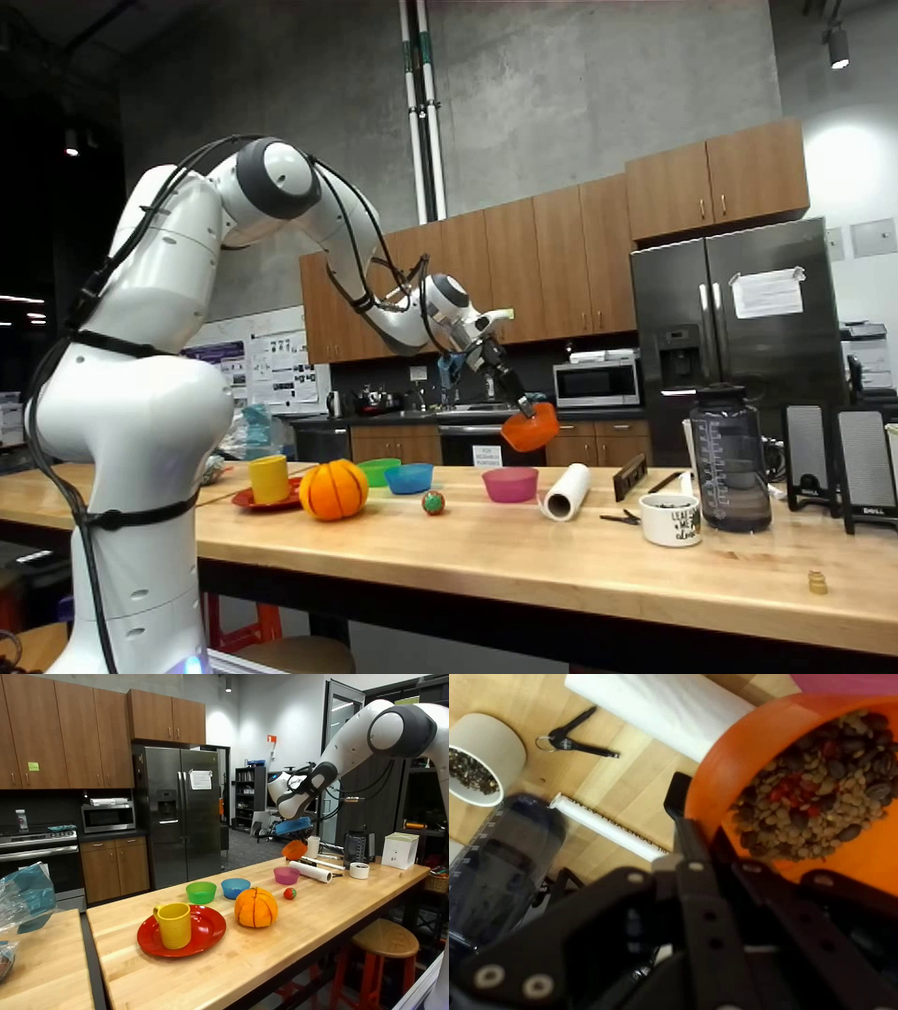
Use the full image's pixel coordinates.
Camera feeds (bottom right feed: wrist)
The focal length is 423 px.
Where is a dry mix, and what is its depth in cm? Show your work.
Position in the image: (820, 795)
Opposite edges: (746, 850), (893, 738)
Apparent size = √((893 - 746)² + (850 - 738)²) = 185 px
Actual size ≈ 8.0 cm
Depth = focal length × actual size / apparent size = 423 × 8.0 / 185 = 18.3 cm
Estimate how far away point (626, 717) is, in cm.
29.4
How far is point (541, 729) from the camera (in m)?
0.410
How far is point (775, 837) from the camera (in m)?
0.206
